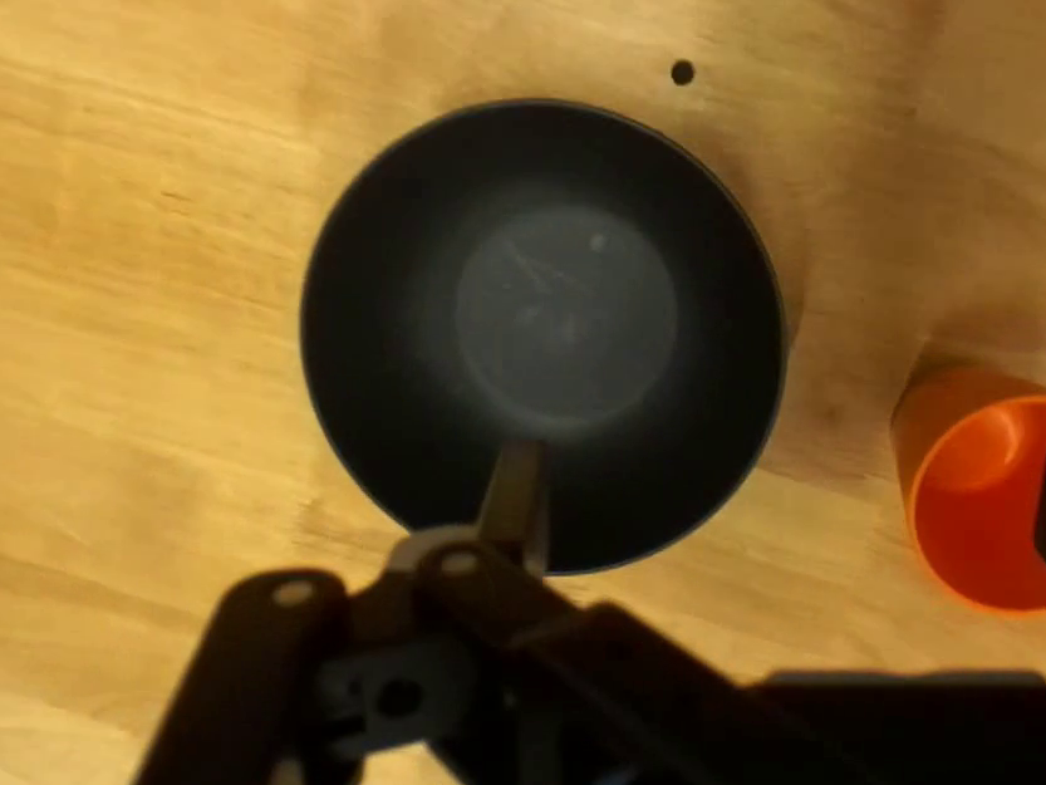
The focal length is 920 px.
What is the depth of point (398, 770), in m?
0.456
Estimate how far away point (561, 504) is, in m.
0.374
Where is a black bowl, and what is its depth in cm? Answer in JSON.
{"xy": [541, 292], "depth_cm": 38.1}
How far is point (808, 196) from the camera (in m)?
0.364
